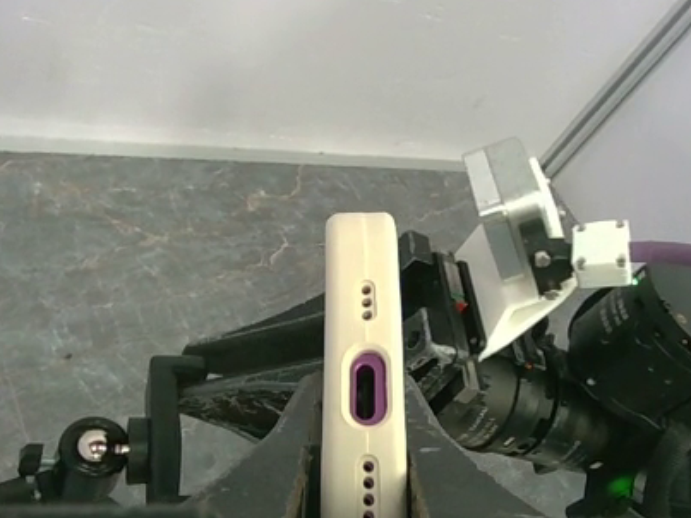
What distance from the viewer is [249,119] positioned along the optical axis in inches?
27.66

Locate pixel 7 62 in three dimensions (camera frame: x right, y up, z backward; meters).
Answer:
(-0.265, 0.153, -0.545)

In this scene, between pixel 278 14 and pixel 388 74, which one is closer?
pixel 278 14

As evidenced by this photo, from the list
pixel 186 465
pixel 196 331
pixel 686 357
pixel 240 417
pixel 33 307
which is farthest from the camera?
pixel 196 331

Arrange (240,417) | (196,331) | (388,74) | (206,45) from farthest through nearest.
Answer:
(388,74) → (206,45) → (196,331) → (240,417)

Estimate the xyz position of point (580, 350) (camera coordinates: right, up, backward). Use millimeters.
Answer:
(104, -41, -291)

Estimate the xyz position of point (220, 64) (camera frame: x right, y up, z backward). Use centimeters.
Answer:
(-11.4, 17.7, -63.3)

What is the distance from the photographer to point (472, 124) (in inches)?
34.12

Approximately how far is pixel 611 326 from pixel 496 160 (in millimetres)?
89

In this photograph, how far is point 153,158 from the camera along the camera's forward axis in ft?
2.094

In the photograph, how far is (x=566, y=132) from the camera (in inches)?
38.31

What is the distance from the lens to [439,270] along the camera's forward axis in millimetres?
280

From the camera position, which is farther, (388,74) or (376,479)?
(388,74)

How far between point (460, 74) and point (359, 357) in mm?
730

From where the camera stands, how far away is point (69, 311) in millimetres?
497

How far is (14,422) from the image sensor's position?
0.428 meters

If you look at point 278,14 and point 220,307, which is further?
point 278,14

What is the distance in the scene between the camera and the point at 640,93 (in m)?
0.899

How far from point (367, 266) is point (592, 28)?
0.815m

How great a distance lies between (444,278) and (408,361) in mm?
45

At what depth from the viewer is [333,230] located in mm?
113

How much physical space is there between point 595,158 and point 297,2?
1.750ft

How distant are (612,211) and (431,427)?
35.98 inches
